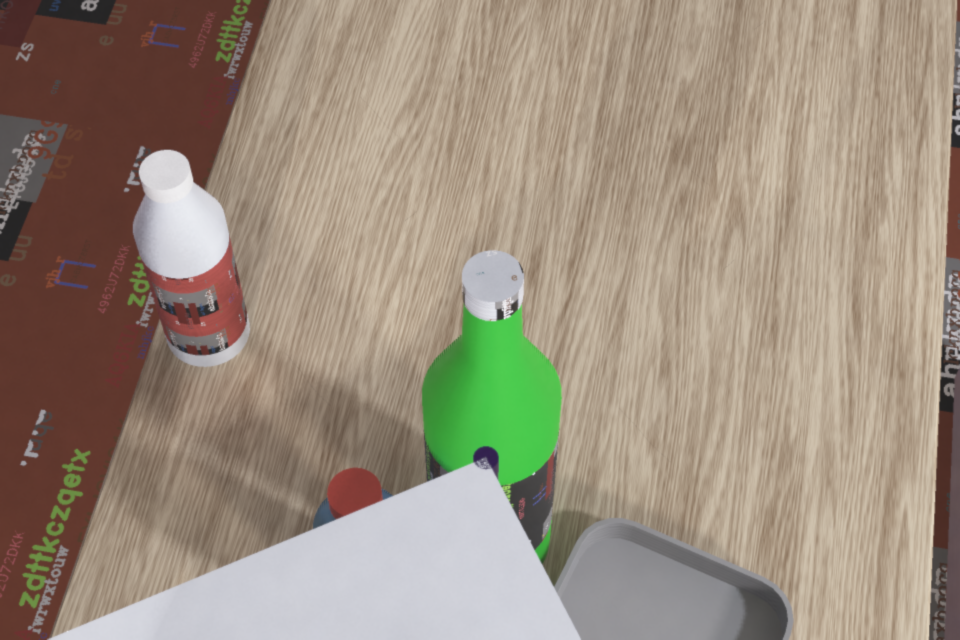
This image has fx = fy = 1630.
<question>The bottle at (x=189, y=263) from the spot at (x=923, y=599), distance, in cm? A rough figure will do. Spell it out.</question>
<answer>fifty centimetres</answer>
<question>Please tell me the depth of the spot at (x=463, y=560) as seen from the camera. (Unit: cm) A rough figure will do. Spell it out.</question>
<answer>forty-nine centimetres</answer>
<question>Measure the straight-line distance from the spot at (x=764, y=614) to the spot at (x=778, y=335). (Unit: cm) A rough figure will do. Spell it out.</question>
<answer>twenty-one centimetres</answer>
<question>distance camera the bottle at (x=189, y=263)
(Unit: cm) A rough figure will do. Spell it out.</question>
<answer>one hundred centimetres</answer>
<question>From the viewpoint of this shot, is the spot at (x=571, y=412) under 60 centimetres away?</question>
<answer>nope</answer>
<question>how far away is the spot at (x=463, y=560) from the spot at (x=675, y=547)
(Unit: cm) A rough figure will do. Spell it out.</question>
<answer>fifty-four centimetres</answer>
